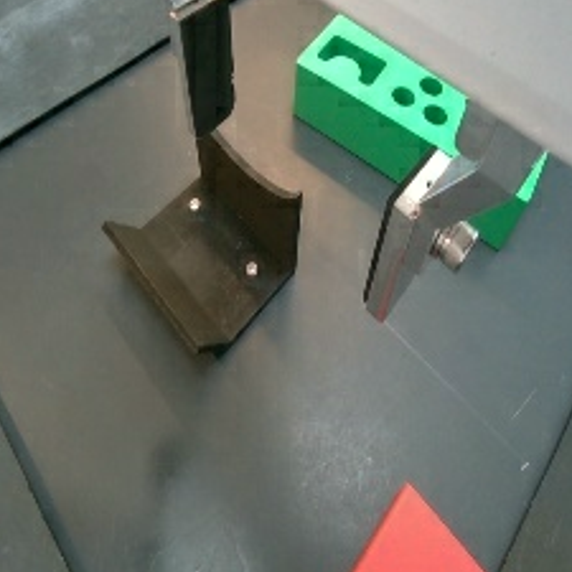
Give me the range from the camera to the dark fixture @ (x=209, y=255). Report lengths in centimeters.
34.0

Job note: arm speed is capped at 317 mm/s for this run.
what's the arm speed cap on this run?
317 mm/s

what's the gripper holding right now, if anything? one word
Nothing

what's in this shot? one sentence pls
Gripper fingers hang over a dark grey work surface with a black bracket-like holder, a green block with cutouts and part of a red object.

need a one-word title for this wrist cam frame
Workbench

